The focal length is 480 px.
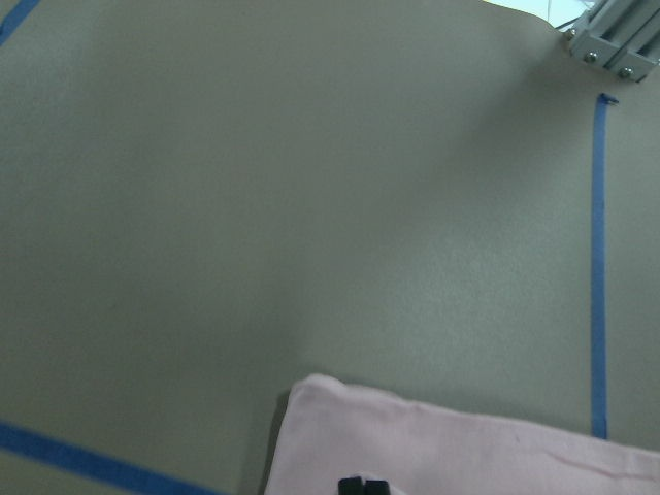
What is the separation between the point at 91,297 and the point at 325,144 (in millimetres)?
161

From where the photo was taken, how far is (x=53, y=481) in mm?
201

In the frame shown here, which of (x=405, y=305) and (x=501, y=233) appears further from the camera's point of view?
(x=501, y=233)

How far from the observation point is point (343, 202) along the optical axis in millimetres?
289

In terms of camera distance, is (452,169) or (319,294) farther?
(452,169)

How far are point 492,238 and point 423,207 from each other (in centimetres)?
4.8

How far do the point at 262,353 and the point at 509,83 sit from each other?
0.276m

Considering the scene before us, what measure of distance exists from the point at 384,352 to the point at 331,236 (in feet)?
0.235

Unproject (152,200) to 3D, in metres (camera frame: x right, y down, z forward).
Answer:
(-0.098, -0.027, 0.264)

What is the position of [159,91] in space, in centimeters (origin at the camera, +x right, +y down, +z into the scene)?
(-10.5, -9.8, 29.4)

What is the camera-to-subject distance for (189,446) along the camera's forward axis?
217mm

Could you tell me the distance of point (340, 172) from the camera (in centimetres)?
29.8

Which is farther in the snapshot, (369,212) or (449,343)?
(369,212)

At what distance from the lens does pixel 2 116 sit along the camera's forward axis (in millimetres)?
265

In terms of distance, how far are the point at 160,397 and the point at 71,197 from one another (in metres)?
0.117

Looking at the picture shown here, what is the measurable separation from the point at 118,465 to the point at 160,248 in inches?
4.14

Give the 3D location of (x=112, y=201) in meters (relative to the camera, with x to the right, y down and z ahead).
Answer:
(-0.117, -0.026, 0.258)

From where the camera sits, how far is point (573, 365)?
27.7 centimetres

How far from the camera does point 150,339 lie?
0.233 m

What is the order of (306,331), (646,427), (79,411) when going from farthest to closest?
(646,427) → (306,331) → (79,411)

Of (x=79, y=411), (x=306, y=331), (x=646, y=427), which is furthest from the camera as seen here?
(x=646, y=427)

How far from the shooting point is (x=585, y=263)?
30.9cm

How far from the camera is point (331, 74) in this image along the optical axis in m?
0.330
